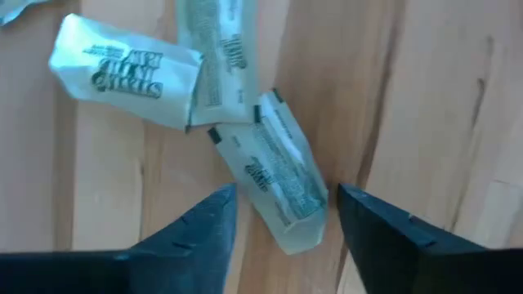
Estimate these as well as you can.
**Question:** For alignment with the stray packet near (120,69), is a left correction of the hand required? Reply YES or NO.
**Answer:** YES

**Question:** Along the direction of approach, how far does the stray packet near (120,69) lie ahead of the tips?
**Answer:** It's 2.0 centimetres.

